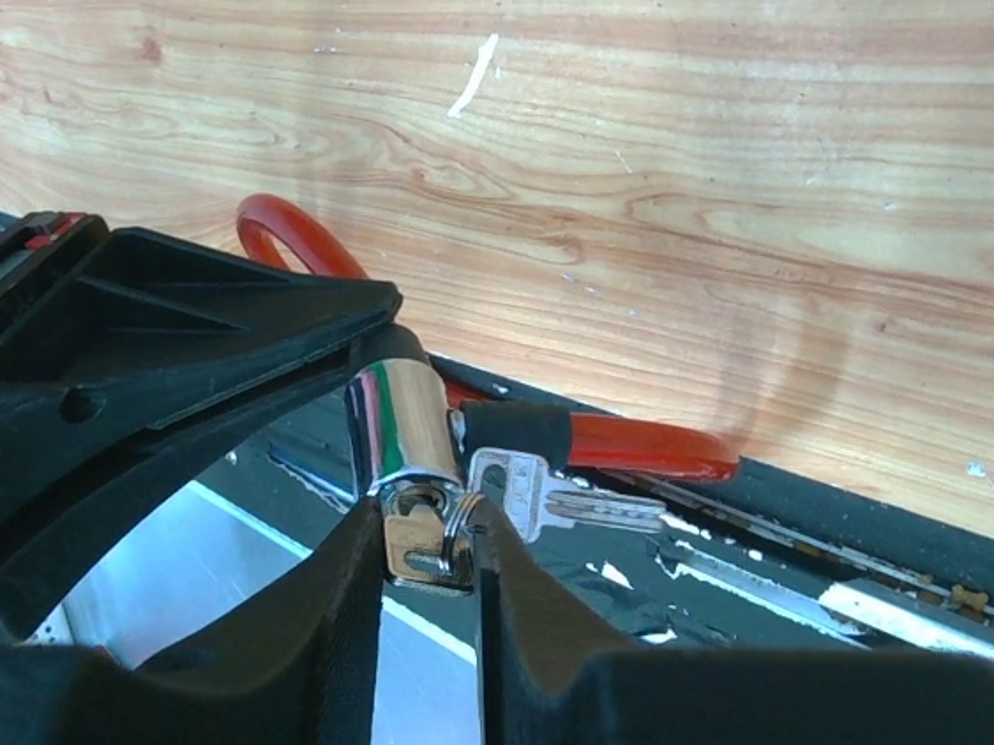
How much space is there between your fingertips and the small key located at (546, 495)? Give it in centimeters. 3.3
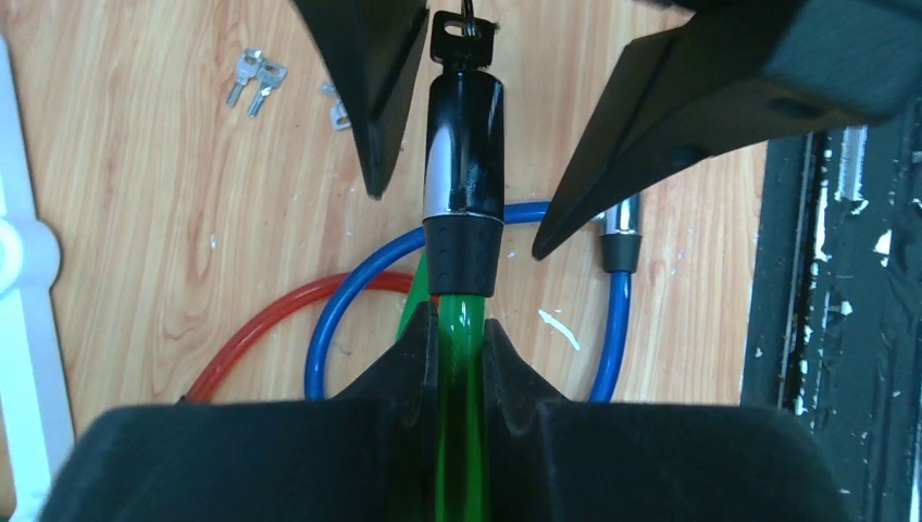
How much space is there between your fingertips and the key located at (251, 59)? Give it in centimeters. 28.4
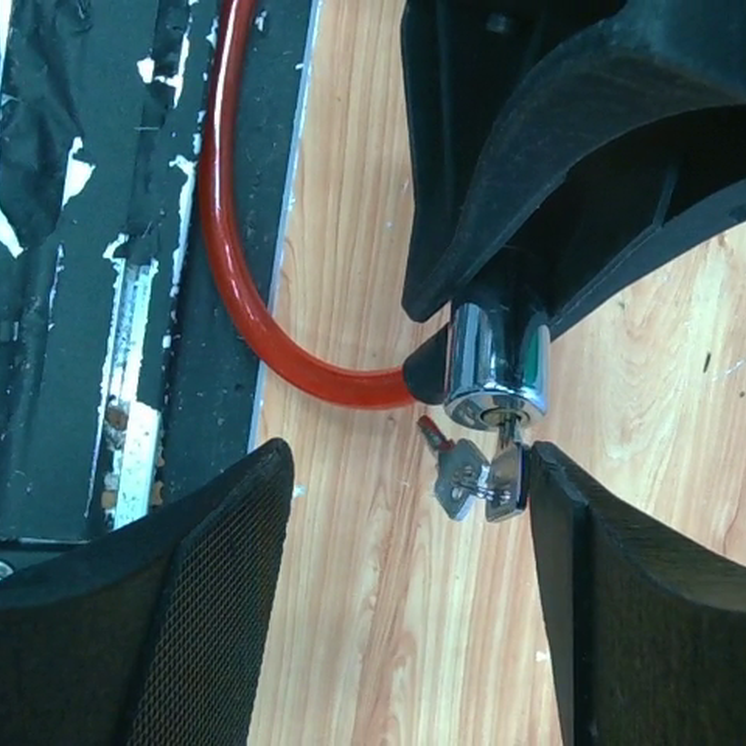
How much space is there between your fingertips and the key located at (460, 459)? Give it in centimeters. 2.1
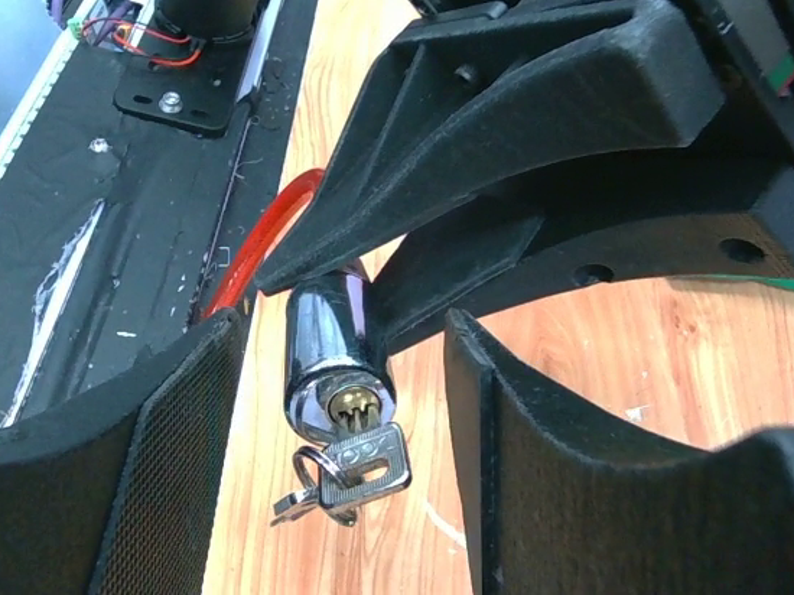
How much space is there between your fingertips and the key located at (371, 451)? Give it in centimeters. 3.5
